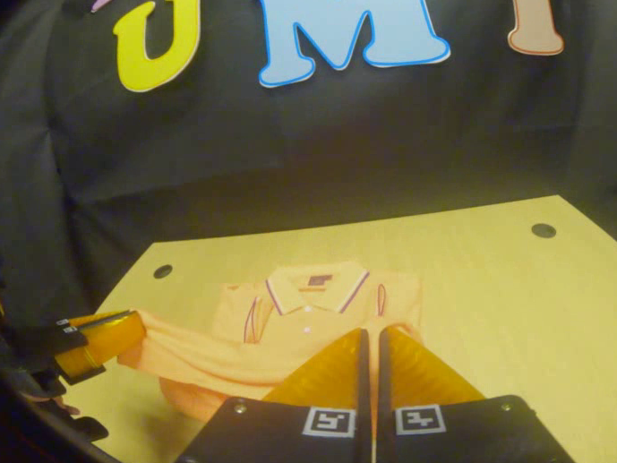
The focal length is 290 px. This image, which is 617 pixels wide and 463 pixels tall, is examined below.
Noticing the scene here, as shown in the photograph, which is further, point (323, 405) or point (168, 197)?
point (168, 197)

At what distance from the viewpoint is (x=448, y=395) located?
0.253 ft

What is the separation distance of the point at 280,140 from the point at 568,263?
58.2 cm

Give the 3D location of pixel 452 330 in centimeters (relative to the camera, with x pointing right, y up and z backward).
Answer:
(18.1, -15.2, -32.2)

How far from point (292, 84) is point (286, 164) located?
0.174 metres

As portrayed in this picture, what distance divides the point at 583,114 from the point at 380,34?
49.2 centimetres

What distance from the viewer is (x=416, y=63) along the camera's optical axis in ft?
1.251

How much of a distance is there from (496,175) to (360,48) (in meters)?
0.405

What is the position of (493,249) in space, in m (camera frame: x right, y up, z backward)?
(0.322, -0.042, -0.427)

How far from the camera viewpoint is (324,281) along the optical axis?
456 millimetres

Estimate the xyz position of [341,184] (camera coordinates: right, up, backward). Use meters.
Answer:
(0.065, 0.105, -0.561)

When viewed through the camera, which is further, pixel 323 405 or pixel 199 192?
pixel 199 192

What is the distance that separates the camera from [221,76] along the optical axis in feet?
1.484

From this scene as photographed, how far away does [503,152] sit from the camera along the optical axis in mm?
464

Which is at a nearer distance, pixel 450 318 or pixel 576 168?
pixel 450 318

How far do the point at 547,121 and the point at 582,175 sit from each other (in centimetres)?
18.8

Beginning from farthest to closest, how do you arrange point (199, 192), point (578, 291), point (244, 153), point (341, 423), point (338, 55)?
point (199, 192)
point (244, 153)
point (338, 55)
point (578, 291)
point (341, 423)

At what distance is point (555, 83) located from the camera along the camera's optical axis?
1.103 ft

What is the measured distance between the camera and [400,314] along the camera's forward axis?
1.167 ft

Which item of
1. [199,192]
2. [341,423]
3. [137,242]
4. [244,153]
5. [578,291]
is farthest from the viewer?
[137,242]

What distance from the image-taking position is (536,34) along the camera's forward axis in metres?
0.276

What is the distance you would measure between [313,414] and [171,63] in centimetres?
63.8

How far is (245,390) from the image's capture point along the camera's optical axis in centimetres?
25.8
